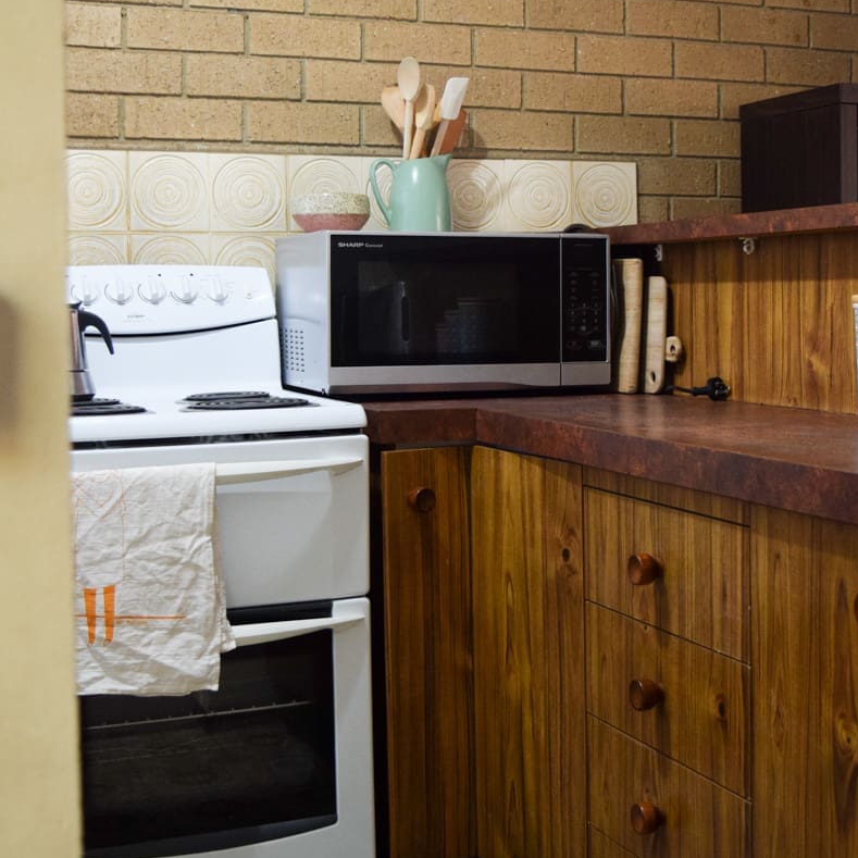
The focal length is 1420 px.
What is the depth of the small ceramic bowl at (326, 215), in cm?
297.5
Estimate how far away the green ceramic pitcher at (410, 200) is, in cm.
296.9
